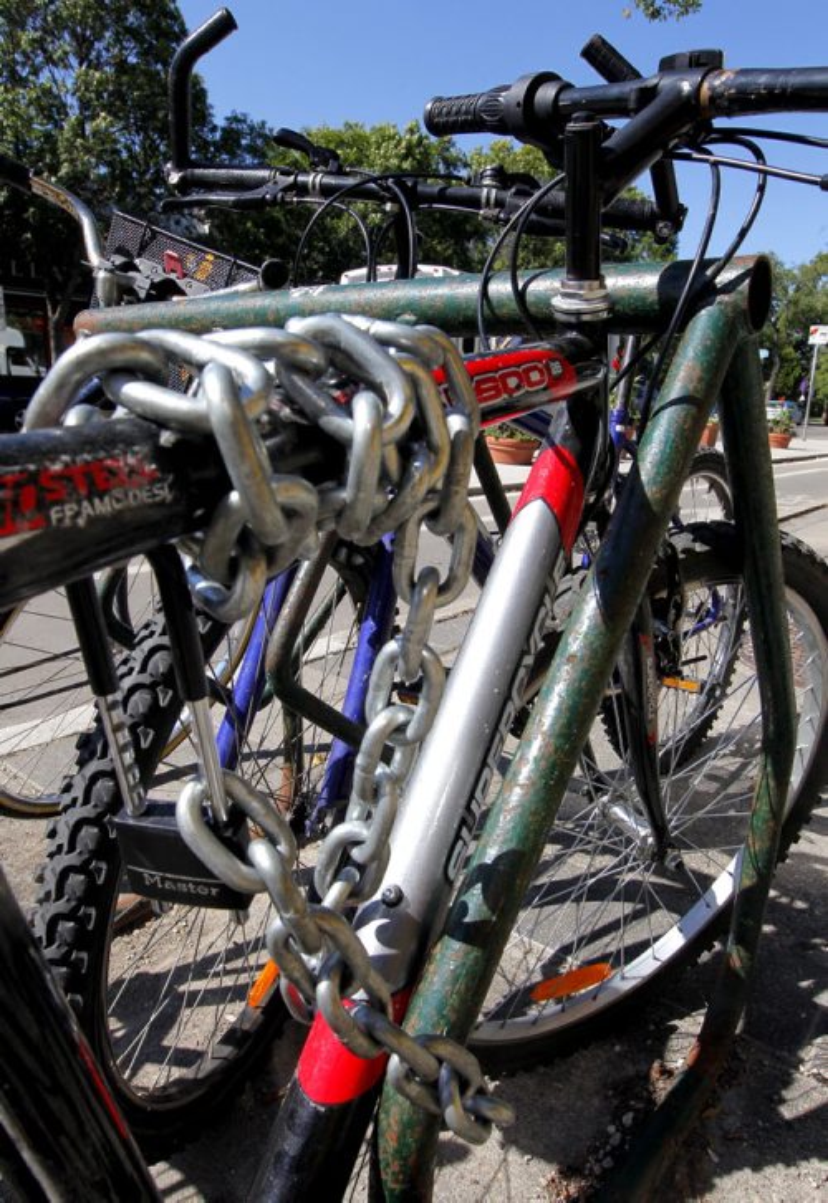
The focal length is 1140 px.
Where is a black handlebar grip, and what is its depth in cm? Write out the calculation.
Pixel: (467, 113)
Edges: (424, 119), (504, 110)
Size in the image = √((504 - 424)² + (119 - 110)²) = 81 px
Physical size ≈ 6.8 cm
Distance from the camera = focal length · physical size / size in the image = 1140 · 6.8 / 81 = 95.7 cm
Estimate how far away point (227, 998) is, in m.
1.236
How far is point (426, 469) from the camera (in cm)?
54.6
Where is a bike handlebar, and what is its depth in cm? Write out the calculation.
Pixel: (378, 192)
Edges: (179, 182), (656, 212)
Size in the image = √((656 - 179)² + (212 - 182)²) = 478 px
Physical size ≈ 53.9 cm
Distance from the camera = focal length · physical size / size in the image = 1140 · 53.9 / 478 = 128.5 cm
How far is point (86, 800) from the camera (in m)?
0.969
